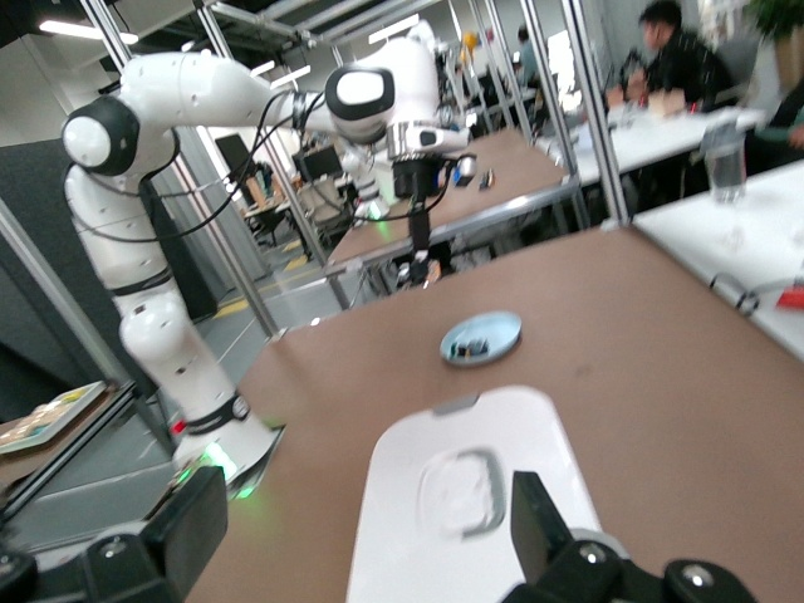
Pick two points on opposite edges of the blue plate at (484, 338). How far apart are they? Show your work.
True span ~ 18.4 cm
Opposite edges: (440, 353), (520, 326)
Apparent span = sqrt((520 - 440)**2 + (353 - 326)**2) = 84 px
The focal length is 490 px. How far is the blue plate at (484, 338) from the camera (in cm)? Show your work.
Distance = focal length * true span / apparent span = 490 * 18.4 / 84 = 107.3 cm
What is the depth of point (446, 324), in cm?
123.7
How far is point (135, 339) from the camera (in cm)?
83.7
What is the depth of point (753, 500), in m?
0.545
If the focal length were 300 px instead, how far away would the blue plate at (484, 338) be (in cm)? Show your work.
Distance = focal length * true span / apparent span = 300 * 18.4 / 84 = 65.7 cm
